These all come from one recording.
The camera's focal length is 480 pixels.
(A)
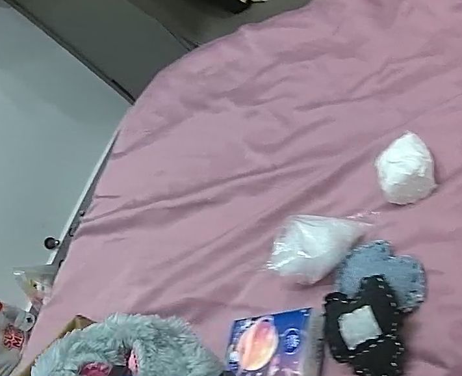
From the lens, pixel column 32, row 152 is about 1.574 m away.
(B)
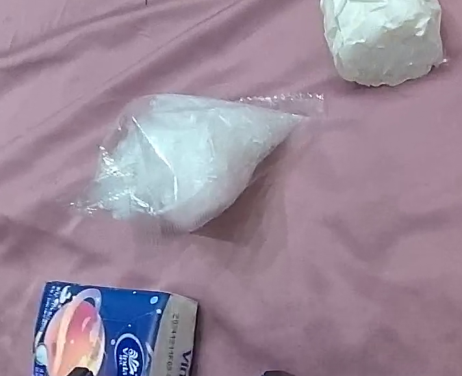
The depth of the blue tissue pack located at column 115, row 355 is 0.157 m.
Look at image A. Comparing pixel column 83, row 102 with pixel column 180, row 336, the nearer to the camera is pixel column 180, row 336.
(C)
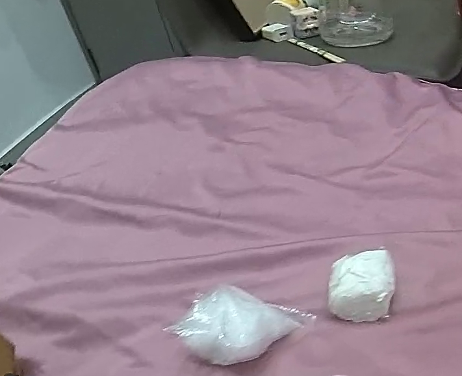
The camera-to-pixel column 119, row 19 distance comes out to 1.506 m.
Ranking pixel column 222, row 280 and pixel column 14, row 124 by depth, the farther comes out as pixel column 14, row 124.
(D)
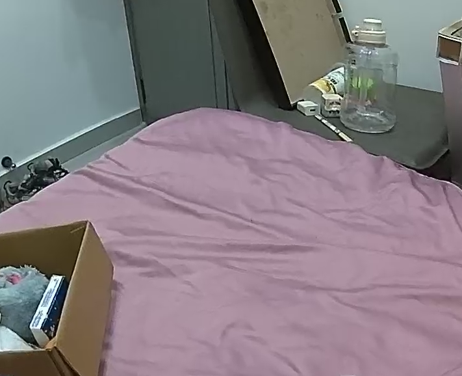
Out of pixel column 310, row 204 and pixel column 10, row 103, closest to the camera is pixel column 310, row 204.
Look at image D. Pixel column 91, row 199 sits 0.745 m from the camera.
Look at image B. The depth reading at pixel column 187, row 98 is 0.178 m.
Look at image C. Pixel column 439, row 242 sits 0.336 m from the camera.
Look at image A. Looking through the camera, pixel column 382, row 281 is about 0.287 m away.
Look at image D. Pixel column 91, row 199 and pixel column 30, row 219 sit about 0.101 m from each other.
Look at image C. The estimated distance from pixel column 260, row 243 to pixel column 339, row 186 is 0.090 m.
